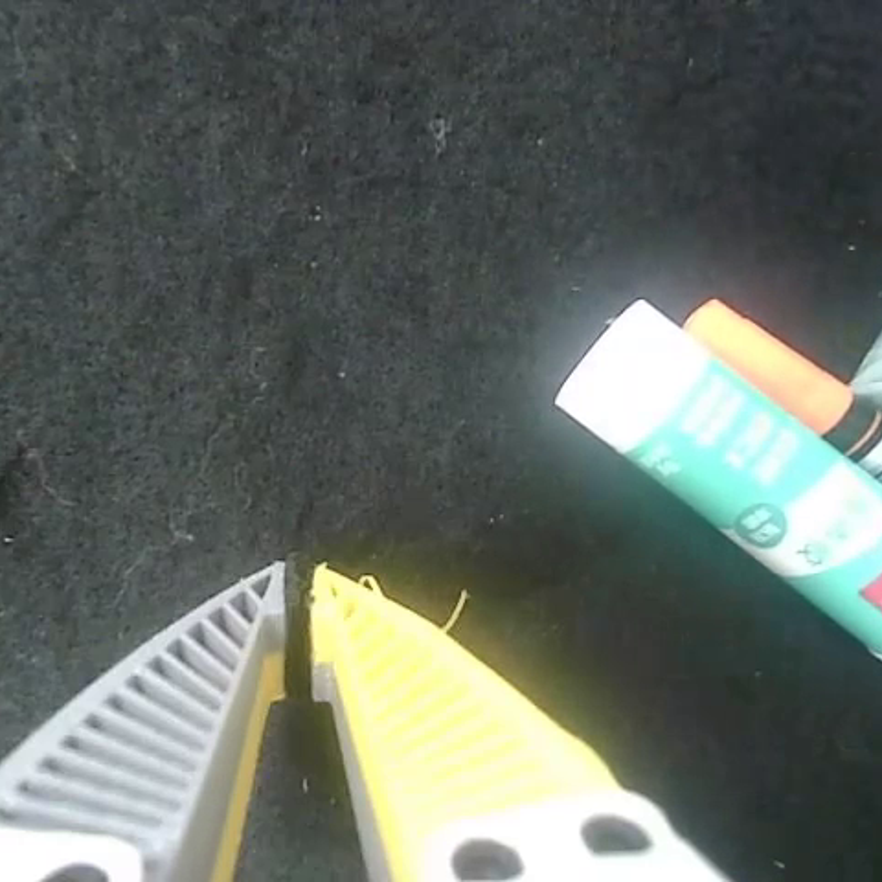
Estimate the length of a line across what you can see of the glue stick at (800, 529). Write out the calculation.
Real size ≈ 1.9 cm
Opposite edges: (770, 569), (851, 465)
Size in the image = √((851 - 770)² + (569 - 465)²) = 132 px
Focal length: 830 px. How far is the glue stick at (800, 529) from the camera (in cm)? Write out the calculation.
Distance from the camera = focal length · real size / size in the image = 830 · 1.9 / 132 = 11.9 cm
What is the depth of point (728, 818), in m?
0.139
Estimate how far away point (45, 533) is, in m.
0.147
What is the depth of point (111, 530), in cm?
14.6
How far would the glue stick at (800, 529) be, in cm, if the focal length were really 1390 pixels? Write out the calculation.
Distance from the camera = focal length · real size / size in the image = 1390 · 1.9 / 132 = 20.0 cm
